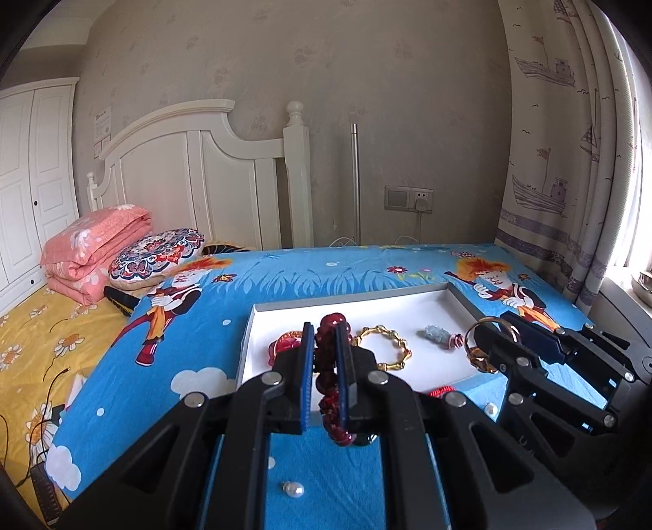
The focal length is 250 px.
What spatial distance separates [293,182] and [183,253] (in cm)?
43.2

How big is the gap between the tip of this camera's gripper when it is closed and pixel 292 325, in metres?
0.199

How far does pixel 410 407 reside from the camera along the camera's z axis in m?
0.061

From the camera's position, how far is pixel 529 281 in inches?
15.76

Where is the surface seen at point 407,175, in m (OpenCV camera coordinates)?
(0.287, -0.326, 0.805)

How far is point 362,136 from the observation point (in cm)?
78.0

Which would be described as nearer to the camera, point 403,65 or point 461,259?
point 461,259

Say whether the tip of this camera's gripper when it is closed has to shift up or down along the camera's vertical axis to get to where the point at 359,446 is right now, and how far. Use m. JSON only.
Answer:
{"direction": "down", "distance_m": 0.118}

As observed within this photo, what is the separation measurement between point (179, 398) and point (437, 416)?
0.263 m

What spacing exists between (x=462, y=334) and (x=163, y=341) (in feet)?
1.361

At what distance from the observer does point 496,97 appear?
593mm

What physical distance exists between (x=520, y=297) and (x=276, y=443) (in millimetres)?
445

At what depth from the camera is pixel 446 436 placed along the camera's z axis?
0.054 meters

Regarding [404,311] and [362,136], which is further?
[362,136]

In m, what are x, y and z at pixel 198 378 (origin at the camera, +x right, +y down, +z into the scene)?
(-0.146, 0.127, 0.244)

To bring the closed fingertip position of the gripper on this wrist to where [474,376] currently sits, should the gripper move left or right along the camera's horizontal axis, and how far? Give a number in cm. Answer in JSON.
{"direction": "right", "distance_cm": 14.5}

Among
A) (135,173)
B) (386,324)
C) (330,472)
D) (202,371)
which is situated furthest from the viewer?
(135,173)

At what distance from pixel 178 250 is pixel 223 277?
33.3 centimetres

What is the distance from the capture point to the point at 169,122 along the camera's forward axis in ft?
2.654

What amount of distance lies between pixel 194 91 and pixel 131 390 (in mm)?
1147

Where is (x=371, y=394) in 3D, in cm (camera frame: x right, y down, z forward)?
(1.5, 3.9, 7.1)

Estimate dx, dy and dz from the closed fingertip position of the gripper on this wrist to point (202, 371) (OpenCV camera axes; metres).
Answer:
(-0.145, 0.087, 0.124)

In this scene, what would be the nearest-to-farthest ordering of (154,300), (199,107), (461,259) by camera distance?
(154,300) < (461,259) < (199,107)

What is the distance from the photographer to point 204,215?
0.970 m

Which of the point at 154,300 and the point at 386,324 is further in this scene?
the point at 154,300

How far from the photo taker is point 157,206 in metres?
1.002

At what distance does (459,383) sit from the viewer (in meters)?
0.196
